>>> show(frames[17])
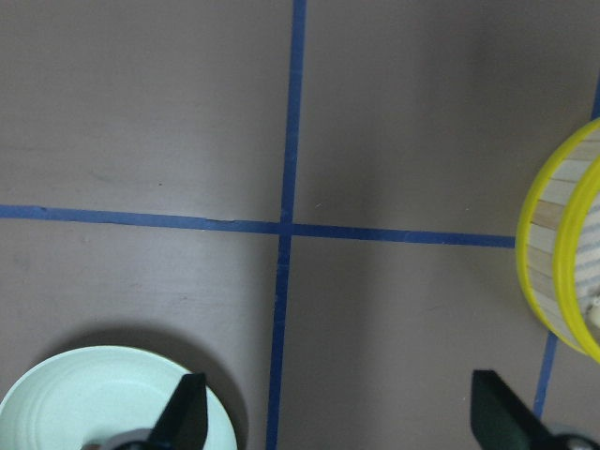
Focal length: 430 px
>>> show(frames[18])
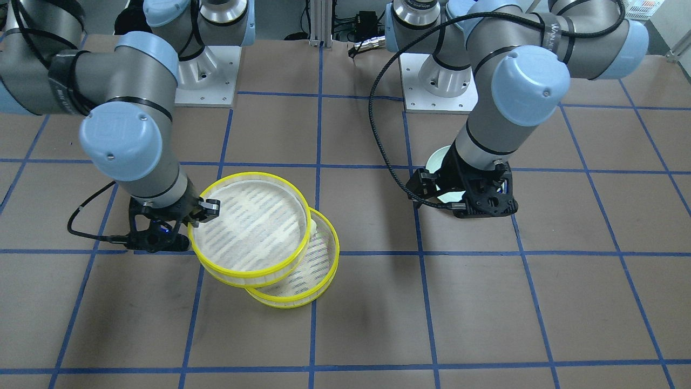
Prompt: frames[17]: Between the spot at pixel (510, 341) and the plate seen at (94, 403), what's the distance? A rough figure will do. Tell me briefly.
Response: Looks like 364 mm.

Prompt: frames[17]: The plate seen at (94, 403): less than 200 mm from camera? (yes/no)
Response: no

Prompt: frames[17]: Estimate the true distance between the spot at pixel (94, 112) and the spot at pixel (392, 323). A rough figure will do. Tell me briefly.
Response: Looks like 293 mm.

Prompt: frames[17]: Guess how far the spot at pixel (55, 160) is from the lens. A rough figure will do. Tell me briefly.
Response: 333 mm, roughly.

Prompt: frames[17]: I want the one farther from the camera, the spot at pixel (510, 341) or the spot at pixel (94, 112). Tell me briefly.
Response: Farther: the spot at pixel (510, 341)

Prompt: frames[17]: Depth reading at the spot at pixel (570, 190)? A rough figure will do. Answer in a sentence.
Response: The depth is 303 mm.

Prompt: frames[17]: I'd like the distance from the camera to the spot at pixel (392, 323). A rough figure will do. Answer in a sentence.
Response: The spot at pixel (392, 323) sits about 372 mm away.

